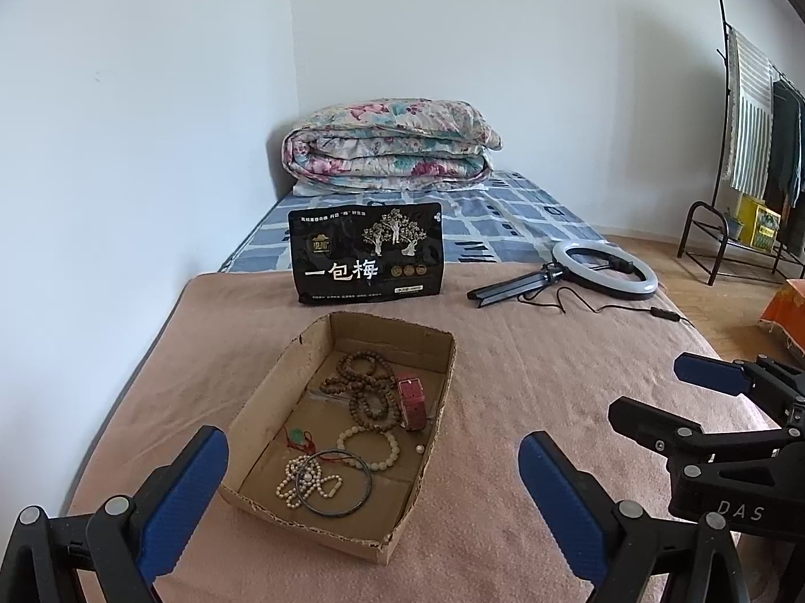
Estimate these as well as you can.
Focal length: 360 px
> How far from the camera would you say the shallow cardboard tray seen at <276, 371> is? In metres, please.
approximately 0.368 m
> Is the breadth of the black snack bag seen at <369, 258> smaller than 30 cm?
yes
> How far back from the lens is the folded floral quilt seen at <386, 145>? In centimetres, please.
approximately 107.0 cm
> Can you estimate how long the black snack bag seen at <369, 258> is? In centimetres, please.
approximately 23.5 cm
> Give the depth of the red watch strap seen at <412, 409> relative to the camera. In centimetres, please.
approximately 32.6 cm
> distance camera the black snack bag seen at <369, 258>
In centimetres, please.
approximately 54.0 cm
